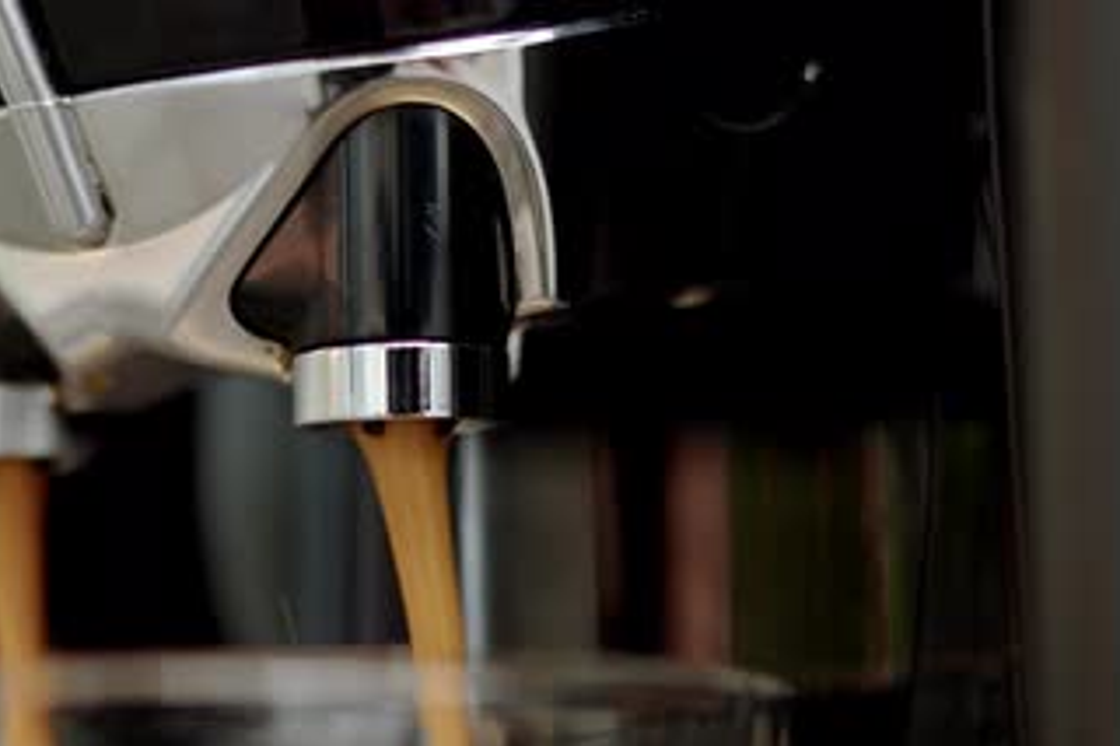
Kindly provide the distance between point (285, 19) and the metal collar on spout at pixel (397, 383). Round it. Around 0.02m, point to point.
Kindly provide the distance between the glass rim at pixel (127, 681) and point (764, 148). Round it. Around 0.05m, point to point.
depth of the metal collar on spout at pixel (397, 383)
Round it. It's about 0.21m away.
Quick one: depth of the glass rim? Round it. Around 0.22m.
